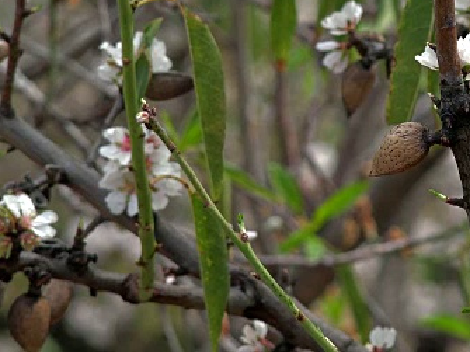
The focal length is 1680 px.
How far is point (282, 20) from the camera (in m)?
1.092
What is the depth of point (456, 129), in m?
0.679
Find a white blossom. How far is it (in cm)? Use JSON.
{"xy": [467, 58], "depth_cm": 70.7}
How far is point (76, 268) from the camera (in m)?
0.827
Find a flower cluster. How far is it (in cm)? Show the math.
Pixel: (126, 178)
Edge pixels: (104, 136), (169, 198)
Span in the image = sqrt((169 - 104)**2 + (198 - 136)**2) = 90 px
Real span ~ 4.5 cm
Depth = focal length * real span / span in the image = 1680 * 4.5 / 90 = 84.0 cm
